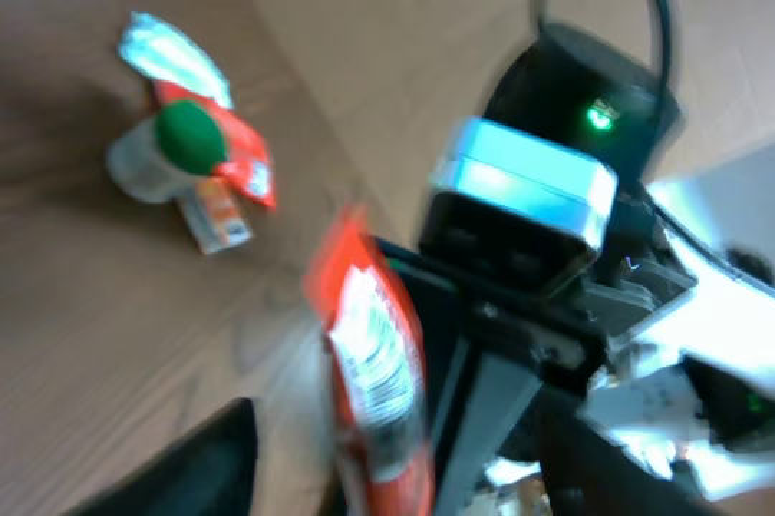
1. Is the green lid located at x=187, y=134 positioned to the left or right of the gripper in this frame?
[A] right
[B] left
B
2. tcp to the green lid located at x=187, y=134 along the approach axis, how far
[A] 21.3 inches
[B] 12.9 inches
B
